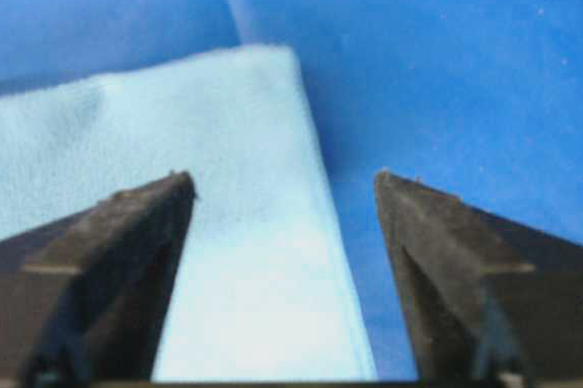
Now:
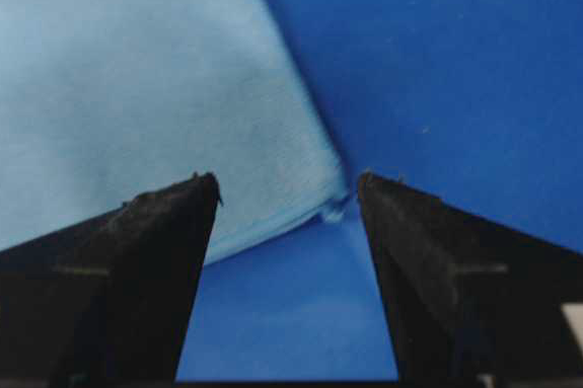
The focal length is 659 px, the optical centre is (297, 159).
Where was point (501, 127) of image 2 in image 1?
hidden
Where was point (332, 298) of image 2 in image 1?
out of view
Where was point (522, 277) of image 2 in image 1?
on the gripper
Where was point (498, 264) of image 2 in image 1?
on the gripper
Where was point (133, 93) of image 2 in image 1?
hidden
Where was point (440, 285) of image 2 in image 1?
on the gripper
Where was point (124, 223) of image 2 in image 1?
on the gripper
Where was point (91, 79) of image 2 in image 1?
hidden
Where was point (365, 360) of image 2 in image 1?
out of view
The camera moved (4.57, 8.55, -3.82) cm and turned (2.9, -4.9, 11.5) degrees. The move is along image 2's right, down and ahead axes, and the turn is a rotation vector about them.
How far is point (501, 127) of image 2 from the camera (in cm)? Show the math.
Match in image 1: hidden, so can't triangulate
Depth by eye ~ 27.7 cm
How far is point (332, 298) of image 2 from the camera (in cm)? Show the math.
Match in image 1: out of view, so can't triangulate
Depth by eye ~ 25.6 cm
